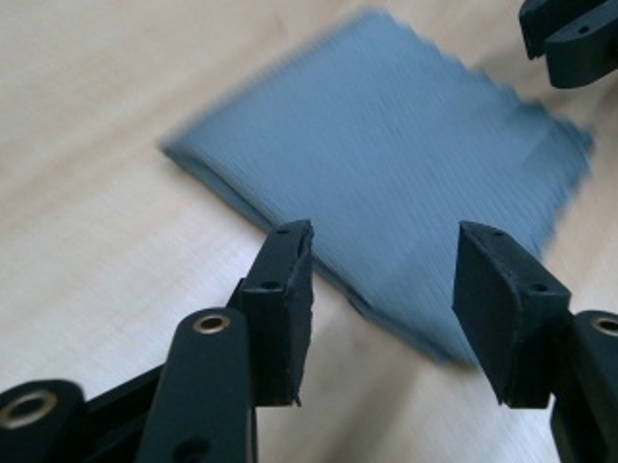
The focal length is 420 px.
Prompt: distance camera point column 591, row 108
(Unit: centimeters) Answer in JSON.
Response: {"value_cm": 18.0}

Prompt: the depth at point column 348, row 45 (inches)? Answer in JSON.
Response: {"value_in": 7.7}

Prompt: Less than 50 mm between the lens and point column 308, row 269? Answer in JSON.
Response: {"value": false}

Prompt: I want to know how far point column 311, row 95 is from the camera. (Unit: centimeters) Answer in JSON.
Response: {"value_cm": 17.7}

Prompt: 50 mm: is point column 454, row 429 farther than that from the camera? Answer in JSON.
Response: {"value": true}

